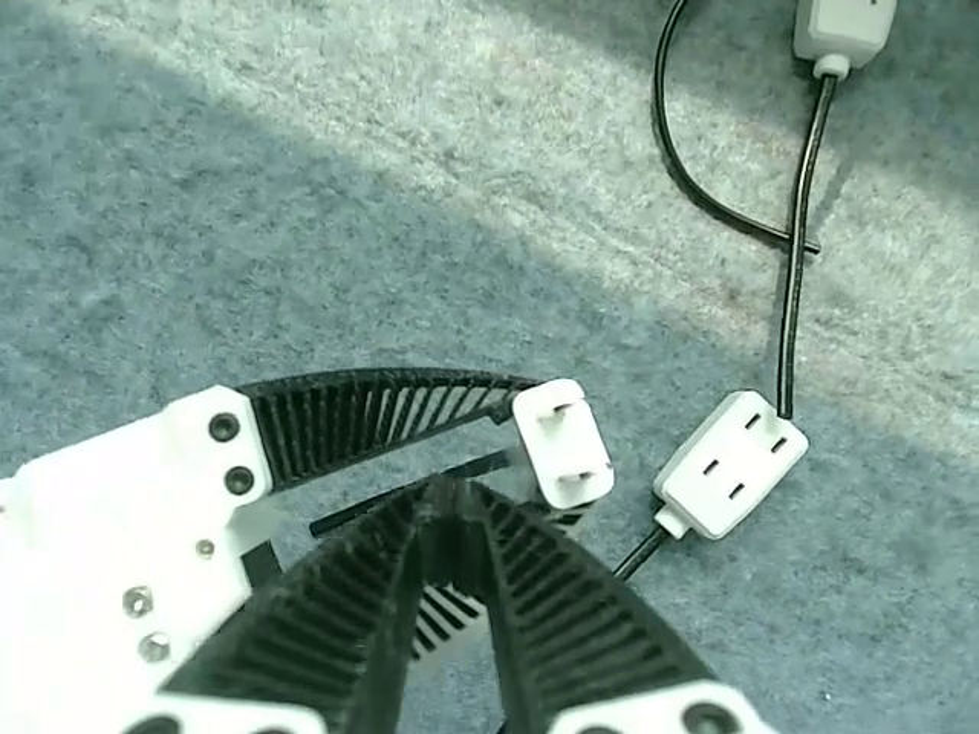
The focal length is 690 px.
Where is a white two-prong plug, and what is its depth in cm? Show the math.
Pixel: (563, 444)
Edges: (541, 384), (584, 503)
Apparent span = √((584 - 541)² + (503 - 384)²) = 127 px
Physical span ≈ 2.6 cm
Distance = focal length × physical span / apparent span = 690 × 2.6 / 127 = 14.1 cm
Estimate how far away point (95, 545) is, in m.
0.112
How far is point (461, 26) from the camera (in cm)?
25.8
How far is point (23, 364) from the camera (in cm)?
25.8
